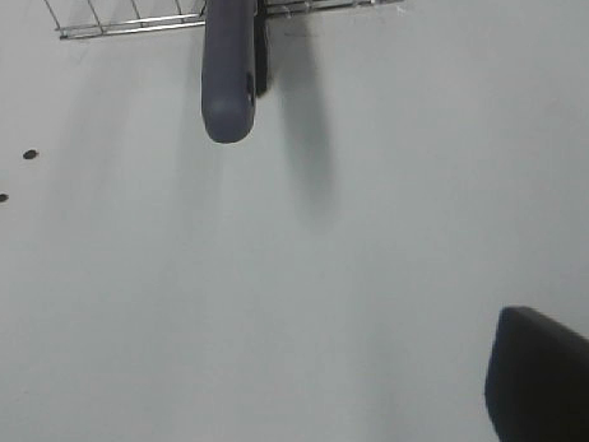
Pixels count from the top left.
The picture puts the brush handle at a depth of 34 centimetres.
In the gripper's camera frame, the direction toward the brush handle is up.
